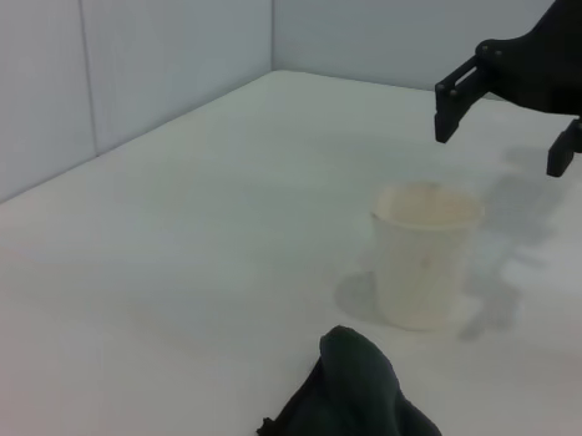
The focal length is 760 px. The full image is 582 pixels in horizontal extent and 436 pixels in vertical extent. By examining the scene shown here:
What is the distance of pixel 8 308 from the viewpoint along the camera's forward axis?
0.510 metres

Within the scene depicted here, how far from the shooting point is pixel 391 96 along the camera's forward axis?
96.4 cm

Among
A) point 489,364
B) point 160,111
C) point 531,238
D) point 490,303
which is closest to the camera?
point 489,364

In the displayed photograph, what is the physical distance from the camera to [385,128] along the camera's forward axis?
856mm

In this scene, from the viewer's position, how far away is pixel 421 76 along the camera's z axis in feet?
3.228

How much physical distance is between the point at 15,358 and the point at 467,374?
0.898 ft

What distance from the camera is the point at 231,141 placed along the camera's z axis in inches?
31.72

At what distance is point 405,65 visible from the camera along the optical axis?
986 millimetres

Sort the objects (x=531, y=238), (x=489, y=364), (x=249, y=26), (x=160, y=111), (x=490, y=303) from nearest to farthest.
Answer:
(x=489, y=364) → (x=490, y=303) → (x=531, y=238) → (x=160, y=111) → (x=249, y=26)

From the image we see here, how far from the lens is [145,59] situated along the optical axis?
31.28 inches

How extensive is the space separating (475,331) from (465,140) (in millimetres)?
371

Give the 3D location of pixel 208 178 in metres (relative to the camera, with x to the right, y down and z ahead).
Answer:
(-0.078, -0.037, 0.715)

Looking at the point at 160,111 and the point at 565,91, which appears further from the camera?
the point at 160,111

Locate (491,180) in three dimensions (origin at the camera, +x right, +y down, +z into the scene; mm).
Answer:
(191, -36, 731)

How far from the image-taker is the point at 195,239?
60.5 cm

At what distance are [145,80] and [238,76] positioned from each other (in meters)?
0.204

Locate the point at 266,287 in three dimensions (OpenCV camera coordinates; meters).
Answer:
(-0.018, 0.050, 0.544)

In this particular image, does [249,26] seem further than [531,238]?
Yes

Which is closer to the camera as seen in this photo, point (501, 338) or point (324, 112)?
point (501, 338)

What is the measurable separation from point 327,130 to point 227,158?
140mm

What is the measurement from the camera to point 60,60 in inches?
26.80

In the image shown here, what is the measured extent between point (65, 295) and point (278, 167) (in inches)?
11.14

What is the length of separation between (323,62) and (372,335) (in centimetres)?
61.3
